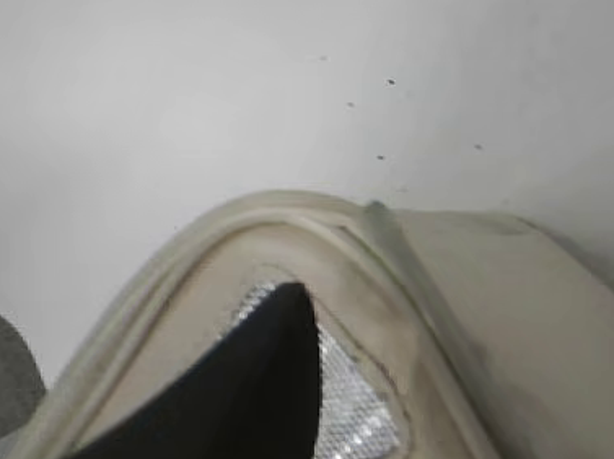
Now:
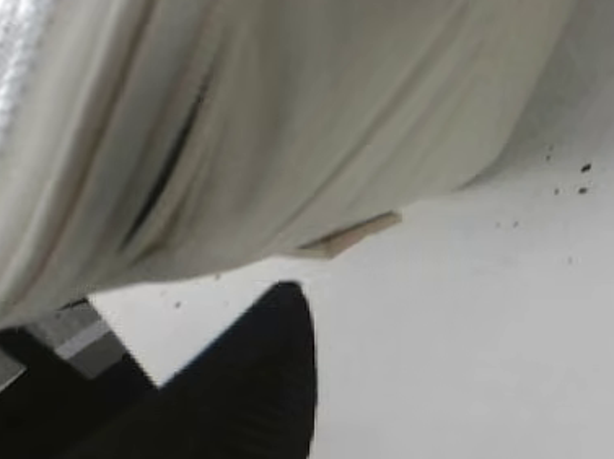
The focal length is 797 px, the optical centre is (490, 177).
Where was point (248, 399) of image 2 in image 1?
on the gripper
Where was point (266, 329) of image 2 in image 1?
on the gripper
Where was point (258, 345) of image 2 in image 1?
on the gripper
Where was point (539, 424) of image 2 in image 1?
out of view
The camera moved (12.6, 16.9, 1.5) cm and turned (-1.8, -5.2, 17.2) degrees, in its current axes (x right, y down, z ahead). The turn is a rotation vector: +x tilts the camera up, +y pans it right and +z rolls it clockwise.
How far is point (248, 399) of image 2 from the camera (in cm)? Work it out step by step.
In image 1: it moves with the camera, so can't triangulate
Estimated depth ~ 9.2 cm
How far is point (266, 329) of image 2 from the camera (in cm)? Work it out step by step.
In image 1: it moves with the camera, so can't triangulate
Estimated depth ~ 10.0 cm
